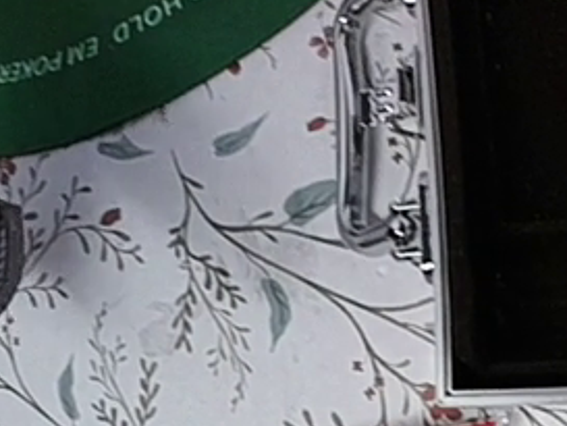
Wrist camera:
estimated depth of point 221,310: 27.0 cm
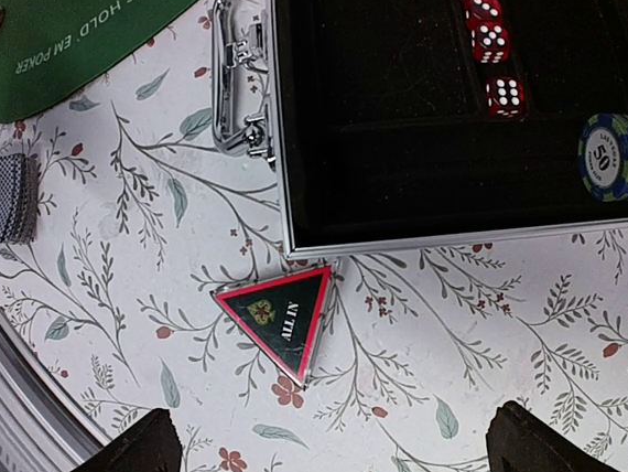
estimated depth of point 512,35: 14.4 cm
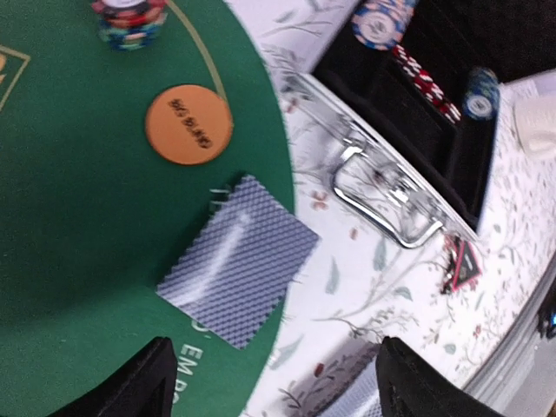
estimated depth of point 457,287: 23.5 cm
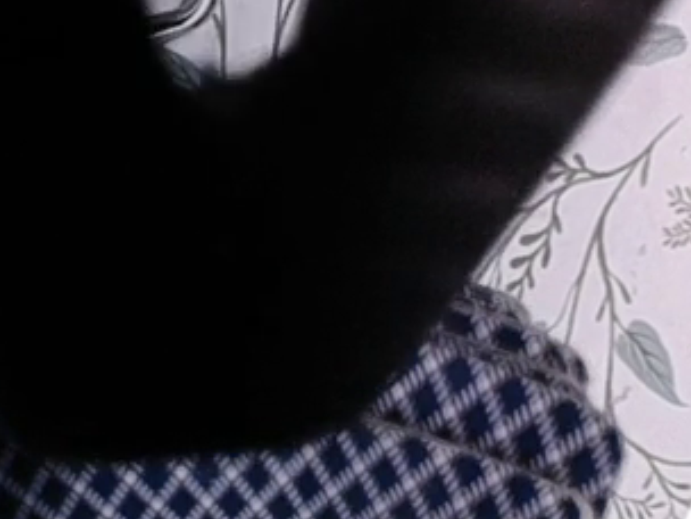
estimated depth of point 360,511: 5.3 cm
